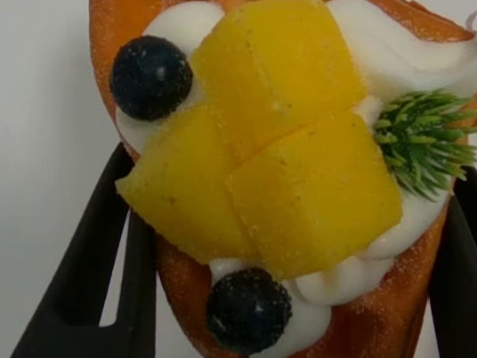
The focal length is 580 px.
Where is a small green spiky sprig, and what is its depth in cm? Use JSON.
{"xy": [420, 132], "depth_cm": 9.3}
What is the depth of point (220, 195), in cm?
8.9
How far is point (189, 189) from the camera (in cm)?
9.0
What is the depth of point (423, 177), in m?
0.094
